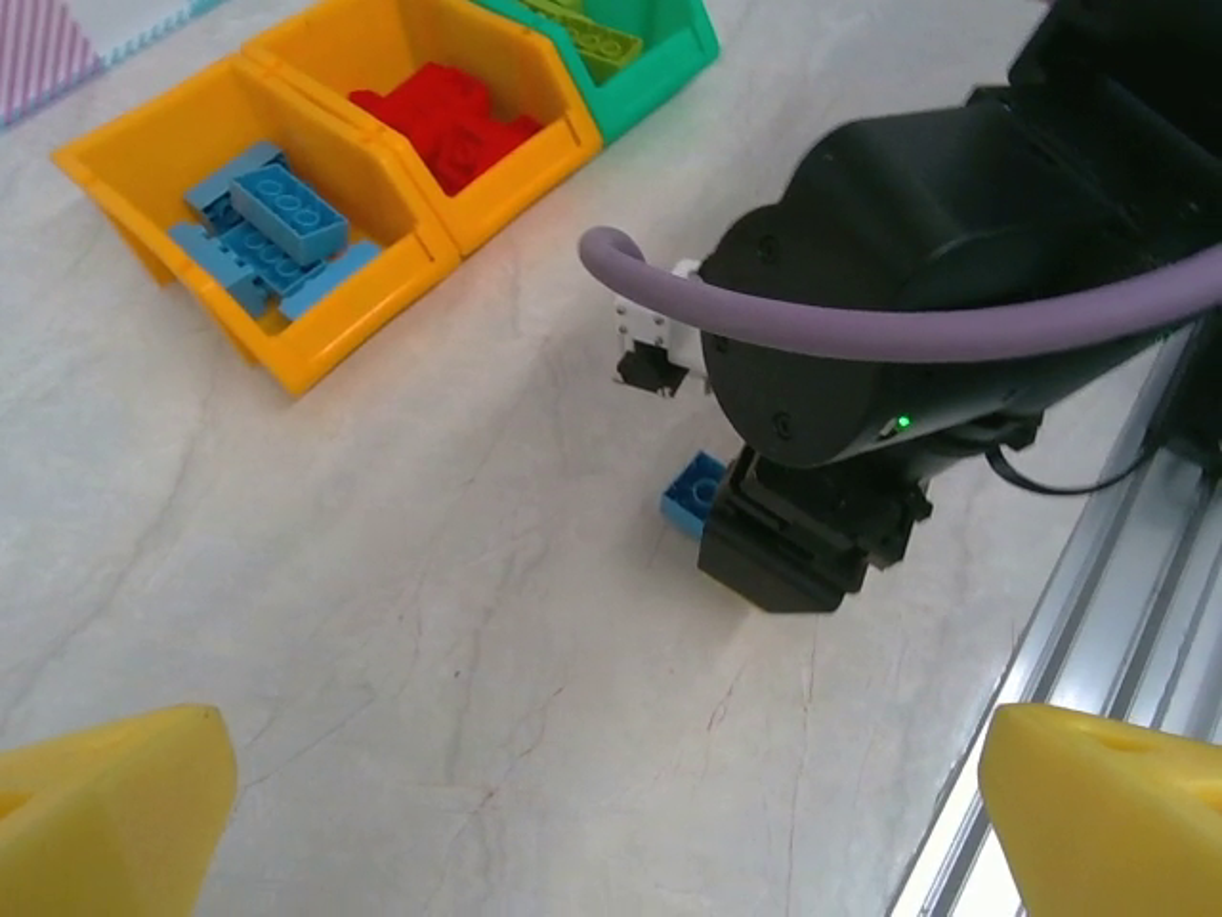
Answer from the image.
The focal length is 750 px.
**Give me the range from the camera to the small blue brick seen at column 270, row 195.
1. 82.4 cm
2. 41.4 cm**
2

**is the small blue brick seen at column 270, row 195 thinner than 2.5 cm across
1. No
2. Yes**
1

**What's the as-the-crow-flies distance from the lego seen at column 210, row 195 to the small blue brick seen at column 270, row 195?
1. 5.1 cm
2. 8.3 cm**
1

